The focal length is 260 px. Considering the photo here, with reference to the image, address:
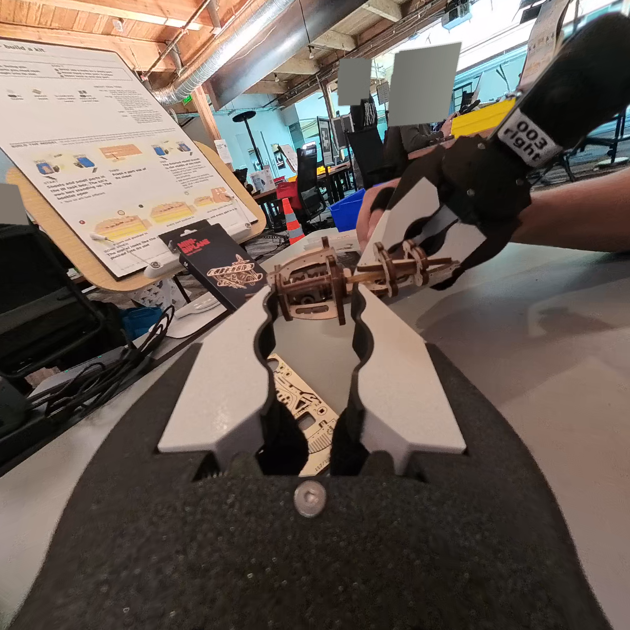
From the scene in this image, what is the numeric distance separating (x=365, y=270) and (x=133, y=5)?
5379mm

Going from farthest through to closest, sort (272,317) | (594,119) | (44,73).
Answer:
1. (44,73)
2. (594,119)
3. (272,317)

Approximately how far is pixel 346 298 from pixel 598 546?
16.4cm

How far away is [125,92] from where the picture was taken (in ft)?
1.670

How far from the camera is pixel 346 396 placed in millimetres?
244

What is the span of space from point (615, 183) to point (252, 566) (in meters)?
0.400

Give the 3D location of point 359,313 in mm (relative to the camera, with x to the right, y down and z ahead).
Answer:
(19, -1, 115)

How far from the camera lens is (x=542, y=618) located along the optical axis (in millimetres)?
38

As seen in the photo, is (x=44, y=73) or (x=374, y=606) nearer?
(x=374, y=606)

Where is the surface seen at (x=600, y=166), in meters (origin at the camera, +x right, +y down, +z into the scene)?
(2.862, -1.483, 2.645)

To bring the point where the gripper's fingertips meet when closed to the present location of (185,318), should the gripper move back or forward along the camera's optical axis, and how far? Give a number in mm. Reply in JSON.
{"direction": "forward", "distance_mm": 396}

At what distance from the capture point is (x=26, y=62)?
431 millimetres

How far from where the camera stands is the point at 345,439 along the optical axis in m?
0.200

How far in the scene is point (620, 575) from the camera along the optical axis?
113 millimetres

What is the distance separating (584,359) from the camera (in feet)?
0.674

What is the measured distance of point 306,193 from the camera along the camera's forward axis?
9.367ft

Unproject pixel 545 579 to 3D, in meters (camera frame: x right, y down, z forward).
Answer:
(0.038, 0.043, 0.043)

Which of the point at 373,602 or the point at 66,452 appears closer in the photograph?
the point at 373,602

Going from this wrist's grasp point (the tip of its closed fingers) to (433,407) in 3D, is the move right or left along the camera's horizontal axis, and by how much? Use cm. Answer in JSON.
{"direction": "right", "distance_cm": 3.2}

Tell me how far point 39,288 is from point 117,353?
1.311m

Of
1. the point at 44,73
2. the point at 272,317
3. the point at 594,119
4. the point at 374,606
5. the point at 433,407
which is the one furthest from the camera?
the point at 44,73

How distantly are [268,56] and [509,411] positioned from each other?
583.6 centimetres

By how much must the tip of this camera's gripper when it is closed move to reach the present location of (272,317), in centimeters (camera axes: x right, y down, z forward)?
(-1.9, 1.5, -3.7)

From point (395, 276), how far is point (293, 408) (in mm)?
162

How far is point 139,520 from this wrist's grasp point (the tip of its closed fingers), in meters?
0.120

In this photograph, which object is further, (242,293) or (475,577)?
(242,293)

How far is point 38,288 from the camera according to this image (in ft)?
4.167
